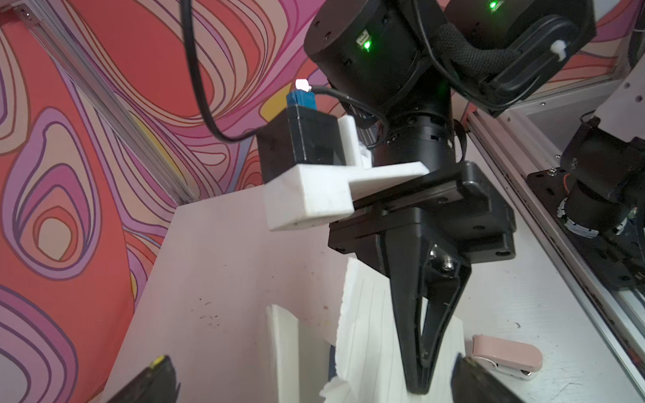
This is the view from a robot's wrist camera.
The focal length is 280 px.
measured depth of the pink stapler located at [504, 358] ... 31.2 cm.
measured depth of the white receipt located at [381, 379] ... 13.2 cm.
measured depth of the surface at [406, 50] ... 18.4 cm.
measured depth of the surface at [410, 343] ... 14.3 cm.
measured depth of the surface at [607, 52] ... 58.4 cm.
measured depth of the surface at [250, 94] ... 58.4 cm.
